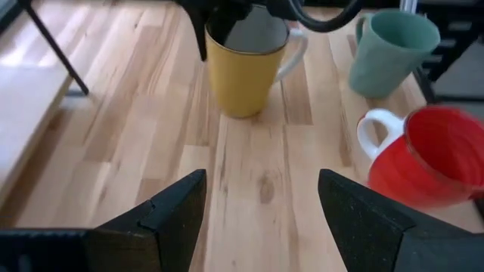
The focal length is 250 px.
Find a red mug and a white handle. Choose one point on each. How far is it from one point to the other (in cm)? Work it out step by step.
Red mug: pixel (448, 156), depth: about 25.8 cm
White handle: pixel (380, 115), depth: about 25.0 cm
Offset across the image: about 8.8 cm
Depth offset = 25.8 - 25.0 = 0.8 cm
Straight-line distance = sqrt(offset across the image^2 + depth offset^2) = sqrt(8.8^2 + 0.8^2) = 8.8 cm
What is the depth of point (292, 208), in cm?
28.5
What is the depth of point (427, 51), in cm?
29.4
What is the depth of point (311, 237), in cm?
26.9
